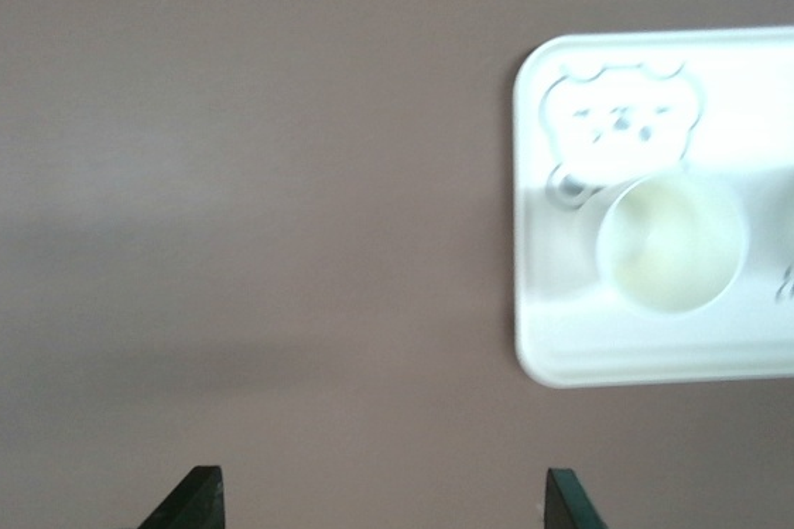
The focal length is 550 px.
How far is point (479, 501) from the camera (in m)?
0.396
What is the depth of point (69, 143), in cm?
34.8
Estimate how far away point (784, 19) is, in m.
0.338
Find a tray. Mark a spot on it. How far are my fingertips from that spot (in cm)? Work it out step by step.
Where the fingertips would meet: at (384, 497), depth ≈ 16.4 cm
Tray: at (753, 85), depth ≈ 34.4 cm
Forward = object depth - fingertip depth = 34.4 - 16.4 = 18.0 cm
Right of the fingertips ≈ 22.3 cm
Down from the fingertips ≈ -19.2 cm
Total distance = √(forward² + right² + down²) = √(18.0² + 22.3² + (-19.2)²) = 34.5 cm
